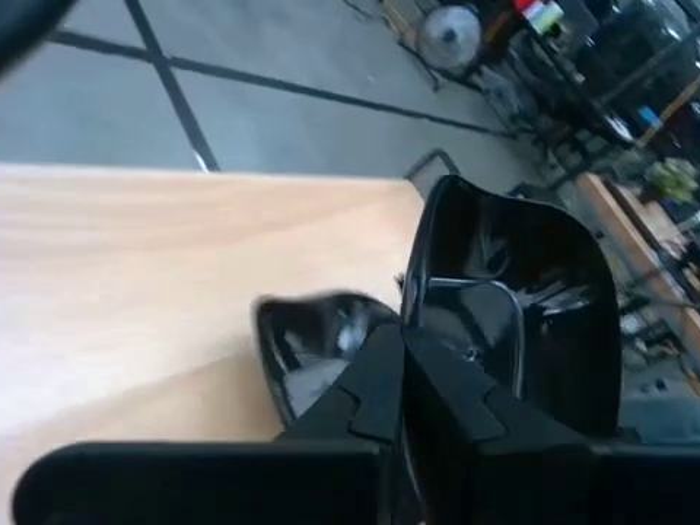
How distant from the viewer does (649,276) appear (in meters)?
1.488

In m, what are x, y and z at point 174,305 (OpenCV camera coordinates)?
(-0.064, 0.016, 0.172)

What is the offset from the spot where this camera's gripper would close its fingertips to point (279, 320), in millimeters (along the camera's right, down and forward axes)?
(-37, 0, 60)

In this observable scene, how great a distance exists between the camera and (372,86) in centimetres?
310.3

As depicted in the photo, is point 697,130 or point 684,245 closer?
point 684,245

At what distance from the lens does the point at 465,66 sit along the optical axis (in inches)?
154.33

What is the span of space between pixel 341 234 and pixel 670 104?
13.191 feet

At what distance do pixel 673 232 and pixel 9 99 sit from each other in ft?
7.272

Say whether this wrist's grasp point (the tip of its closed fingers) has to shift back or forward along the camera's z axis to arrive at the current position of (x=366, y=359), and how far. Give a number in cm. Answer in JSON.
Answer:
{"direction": "back", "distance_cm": 2.5}

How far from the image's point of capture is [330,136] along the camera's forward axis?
2428 millimetres

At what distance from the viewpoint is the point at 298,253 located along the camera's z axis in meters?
0.230

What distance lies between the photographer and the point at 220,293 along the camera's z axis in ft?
0.616

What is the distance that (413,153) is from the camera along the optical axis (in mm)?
2925

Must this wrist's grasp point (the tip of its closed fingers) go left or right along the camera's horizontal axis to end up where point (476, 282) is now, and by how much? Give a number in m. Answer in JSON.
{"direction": "right", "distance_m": 0.027}

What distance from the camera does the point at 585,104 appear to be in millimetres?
3623

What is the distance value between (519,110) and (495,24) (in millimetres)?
812

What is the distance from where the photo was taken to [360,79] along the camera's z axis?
10.037ft

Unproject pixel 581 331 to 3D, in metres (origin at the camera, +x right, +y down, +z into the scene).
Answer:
(0.073, 0.022, 0.147)

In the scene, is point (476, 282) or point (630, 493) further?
point (476, 282)

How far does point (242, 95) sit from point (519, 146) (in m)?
3.121

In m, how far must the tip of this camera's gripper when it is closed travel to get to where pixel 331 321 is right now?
0.069

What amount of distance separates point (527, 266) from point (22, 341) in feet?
0.499

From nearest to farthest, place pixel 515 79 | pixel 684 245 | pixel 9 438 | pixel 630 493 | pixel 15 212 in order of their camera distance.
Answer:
pixel 630 493 → pixel 9 438 → pixel 15 212 → pixel 684 245 → pixel 515 79

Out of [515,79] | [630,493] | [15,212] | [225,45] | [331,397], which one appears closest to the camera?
[630,493]

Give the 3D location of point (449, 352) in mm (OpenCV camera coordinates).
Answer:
(19, 17, 88)

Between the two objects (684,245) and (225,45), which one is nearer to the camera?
(684,245)

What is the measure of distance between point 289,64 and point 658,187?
6.140 feet
